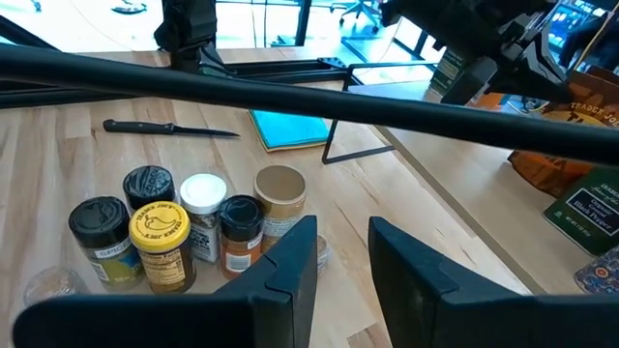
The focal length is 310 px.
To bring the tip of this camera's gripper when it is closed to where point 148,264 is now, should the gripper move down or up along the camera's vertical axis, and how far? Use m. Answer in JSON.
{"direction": "down", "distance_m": 0.064}

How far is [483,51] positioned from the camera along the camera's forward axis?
31.0cm

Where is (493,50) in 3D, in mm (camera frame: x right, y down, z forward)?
(174, -122, 304)

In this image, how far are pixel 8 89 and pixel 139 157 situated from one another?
25.5 centimetres

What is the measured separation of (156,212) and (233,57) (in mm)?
570

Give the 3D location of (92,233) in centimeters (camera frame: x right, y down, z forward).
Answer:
(-18.8, 4.9, 26.1)

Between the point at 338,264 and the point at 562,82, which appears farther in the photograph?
the point at 338,264

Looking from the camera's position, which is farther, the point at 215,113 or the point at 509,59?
the point at 215,113

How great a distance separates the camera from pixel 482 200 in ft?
1.06

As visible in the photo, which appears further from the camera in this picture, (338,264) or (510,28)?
(338,264)

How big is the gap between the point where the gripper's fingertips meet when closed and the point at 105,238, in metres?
0.25

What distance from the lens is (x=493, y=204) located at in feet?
1.06

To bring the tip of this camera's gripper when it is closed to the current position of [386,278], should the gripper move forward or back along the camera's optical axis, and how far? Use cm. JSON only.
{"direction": "back", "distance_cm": 2.3}

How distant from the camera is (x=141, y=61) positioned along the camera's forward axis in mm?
659

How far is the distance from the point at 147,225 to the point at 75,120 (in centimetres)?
35.7

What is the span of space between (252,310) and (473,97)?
31.6 cm

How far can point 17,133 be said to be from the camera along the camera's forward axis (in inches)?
18.01

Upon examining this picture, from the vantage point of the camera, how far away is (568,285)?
10.44 inches

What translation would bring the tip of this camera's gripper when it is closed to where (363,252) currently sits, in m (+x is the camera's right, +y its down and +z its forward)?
(0.054, 0.087, 0.316)

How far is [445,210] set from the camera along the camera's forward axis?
0.52 m

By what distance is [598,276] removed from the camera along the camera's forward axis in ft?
0.84

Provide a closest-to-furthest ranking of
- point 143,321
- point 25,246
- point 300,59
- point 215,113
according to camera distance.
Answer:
point 143,321 < point 25,246 < point 215,113 < point 300,59

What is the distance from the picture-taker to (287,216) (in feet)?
1.09

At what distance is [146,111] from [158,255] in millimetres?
367

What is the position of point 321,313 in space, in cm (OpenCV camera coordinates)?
(0.7, 15.7, 35.5)

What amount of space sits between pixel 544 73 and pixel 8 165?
2.136ft

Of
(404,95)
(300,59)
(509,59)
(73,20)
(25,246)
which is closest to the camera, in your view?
(509,59)
